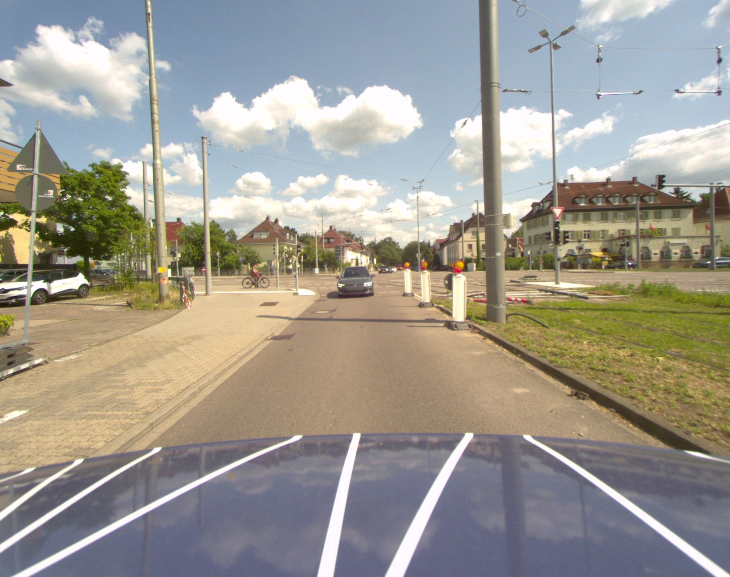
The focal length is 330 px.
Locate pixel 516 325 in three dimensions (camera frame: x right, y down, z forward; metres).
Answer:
(3.67, 0.88, 8.28)

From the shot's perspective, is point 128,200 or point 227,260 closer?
point 128,200

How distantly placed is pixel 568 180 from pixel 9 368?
7493cm

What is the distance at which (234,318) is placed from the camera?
35.5ft

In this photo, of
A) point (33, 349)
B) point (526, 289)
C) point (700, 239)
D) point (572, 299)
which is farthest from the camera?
point (700, 239)

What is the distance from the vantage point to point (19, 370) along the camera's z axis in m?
4.92

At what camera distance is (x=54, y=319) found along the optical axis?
11.4m

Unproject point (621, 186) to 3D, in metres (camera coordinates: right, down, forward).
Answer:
(47.06, -18.93, 61.34)

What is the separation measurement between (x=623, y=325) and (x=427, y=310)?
5.02 m

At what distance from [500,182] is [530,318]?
4.16 metres

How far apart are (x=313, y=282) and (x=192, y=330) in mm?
19419

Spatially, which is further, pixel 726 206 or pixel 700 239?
pixel 726 206

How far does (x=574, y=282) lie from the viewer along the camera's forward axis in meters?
21.7

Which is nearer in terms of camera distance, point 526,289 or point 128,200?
point 526,289

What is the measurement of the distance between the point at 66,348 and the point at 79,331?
8.10 feet

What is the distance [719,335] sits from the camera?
717 centimetres

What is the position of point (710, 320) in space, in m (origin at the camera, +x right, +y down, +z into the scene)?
(8.86, 0.80, 8.85)

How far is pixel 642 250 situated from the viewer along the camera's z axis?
53135 millimetres

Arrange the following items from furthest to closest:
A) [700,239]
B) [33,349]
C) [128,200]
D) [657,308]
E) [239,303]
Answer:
[700,239] > [128,200] > [239,303] > [657,308] > [33,349]

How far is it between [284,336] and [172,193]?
9.02 meters

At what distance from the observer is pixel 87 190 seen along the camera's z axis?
1887 centimetres

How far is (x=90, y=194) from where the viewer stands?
1861cm

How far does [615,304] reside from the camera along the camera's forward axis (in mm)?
11913
